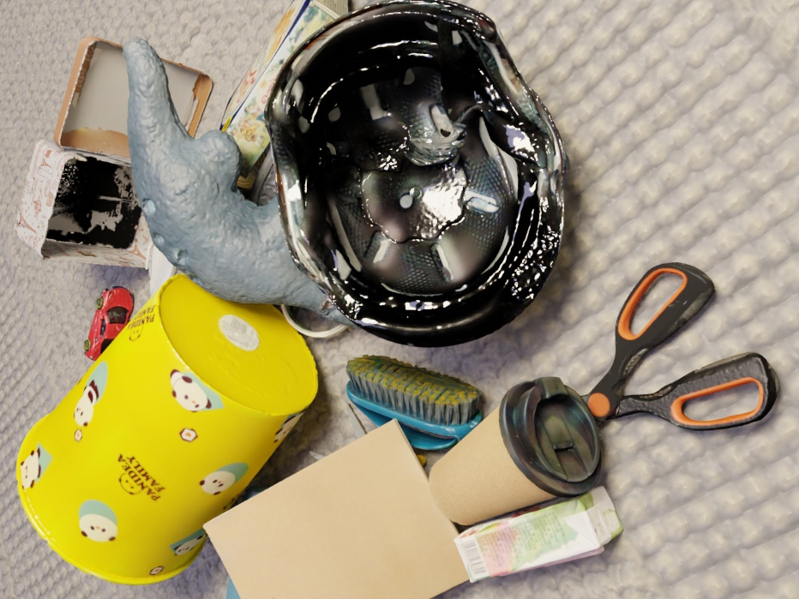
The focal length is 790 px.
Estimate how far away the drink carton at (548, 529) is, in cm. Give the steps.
Opposite edges: (463, 562), (617, 514)
Physical span across the line of sight ≈ 13.0 cm
Span in pixels = √((617 − 463)² + (562 − 514)²) = 161 px
Depth = focal length × physical span / span in pixels = 790 × 13.0 / 161 = 63.8 cm
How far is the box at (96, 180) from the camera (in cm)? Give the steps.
Opposite edges: (121, 46), (44, 258)
Physical span across the line of sight ≈ 27.4 cm
Span in pixels = √((121 − 44)² + (258 − 46)²) = 226 px
Depth = focal length × physical span / span in pixels = 790 × 27.4 / 226 = 95.8 cm
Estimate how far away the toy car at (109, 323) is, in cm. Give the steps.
Opposite edges: (117, 286), (95, 360)
Physical span across the line of sight ≈ 10.4 cm
Span in pixels = √((117 − 95)² + (360 − 286)²) = 77 px
Depth = focal length × physical span / span in pixels = 790 × 10.4 / 77 = 106.7 cm
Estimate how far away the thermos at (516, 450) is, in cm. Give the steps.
Opposite edges: (428, 475), (599, 427)
Physical span across the line of sight ≈ 14.3 cm
Span in pixels = √((599 − 428)² + (475 − 427)²) = 178 px
Depth = focal length × physical span / span in pixels = 790 × 14.3 / 178 = 63.5 cm
